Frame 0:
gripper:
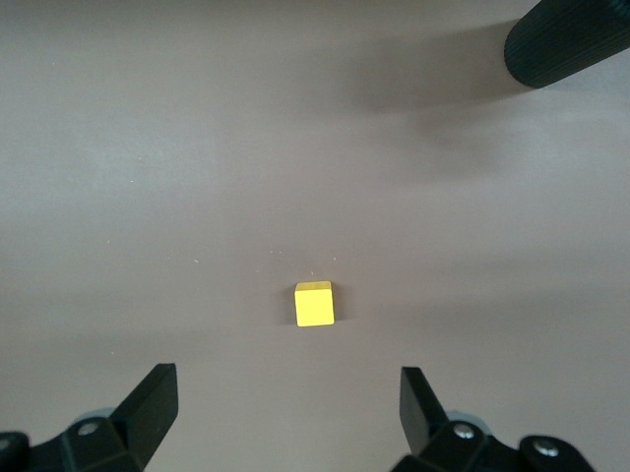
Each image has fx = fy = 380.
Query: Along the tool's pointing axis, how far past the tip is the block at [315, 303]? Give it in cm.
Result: 33.4 cm.
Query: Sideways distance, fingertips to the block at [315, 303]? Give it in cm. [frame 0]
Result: Right: 1.1 cm.
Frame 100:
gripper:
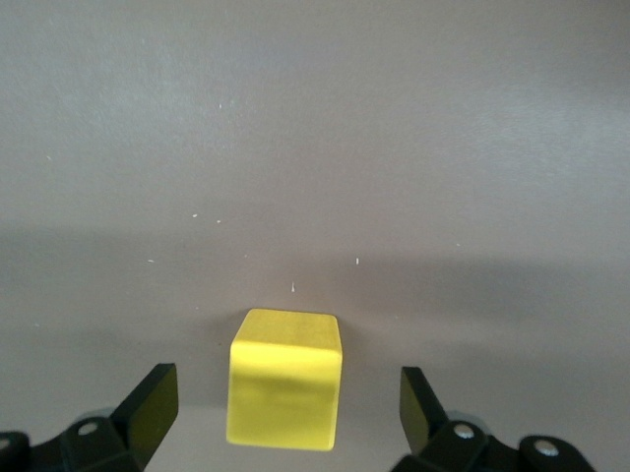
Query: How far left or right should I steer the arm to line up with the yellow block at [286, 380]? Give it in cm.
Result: Left: 0.2 cm.
